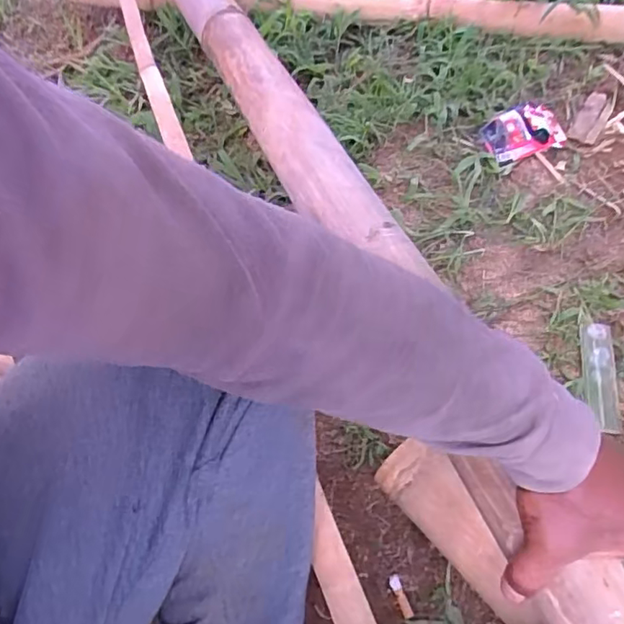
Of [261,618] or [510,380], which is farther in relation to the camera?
[261,618]

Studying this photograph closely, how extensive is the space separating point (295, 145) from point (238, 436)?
0.407m

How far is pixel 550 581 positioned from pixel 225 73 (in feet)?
2.384

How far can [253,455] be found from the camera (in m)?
0.369

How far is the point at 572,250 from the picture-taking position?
0.763 metres

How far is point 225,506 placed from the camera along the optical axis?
14.41 inches

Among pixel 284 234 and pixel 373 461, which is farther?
pixel 373 461

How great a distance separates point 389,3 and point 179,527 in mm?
1042

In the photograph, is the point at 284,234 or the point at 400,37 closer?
the point at 284,234

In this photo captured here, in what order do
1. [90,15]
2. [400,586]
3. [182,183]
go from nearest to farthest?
[182,183] < [400,586] < [90,15]

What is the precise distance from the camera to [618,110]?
0.945 meters

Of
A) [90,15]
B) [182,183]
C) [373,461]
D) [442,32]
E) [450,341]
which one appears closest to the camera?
[182,183]

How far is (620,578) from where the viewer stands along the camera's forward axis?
357 millimetres

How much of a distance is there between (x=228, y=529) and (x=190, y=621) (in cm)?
8.4

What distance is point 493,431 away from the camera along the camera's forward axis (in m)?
0.319

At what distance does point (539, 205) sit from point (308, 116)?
14.34 inches

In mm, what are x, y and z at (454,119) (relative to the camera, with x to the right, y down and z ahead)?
(236, -319, 944)

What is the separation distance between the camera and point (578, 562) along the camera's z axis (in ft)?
1.212

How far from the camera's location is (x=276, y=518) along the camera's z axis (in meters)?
0.390

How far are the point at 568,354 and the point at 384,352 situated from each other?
0.478 meters

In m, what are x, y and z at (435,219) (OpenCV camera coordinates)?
(0.178, -0.134, 0.820)

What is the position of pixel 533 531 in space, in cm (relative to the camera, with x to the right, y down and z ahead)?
(14.0, 13.9, 36.0)

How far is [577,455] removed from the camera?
0.336m
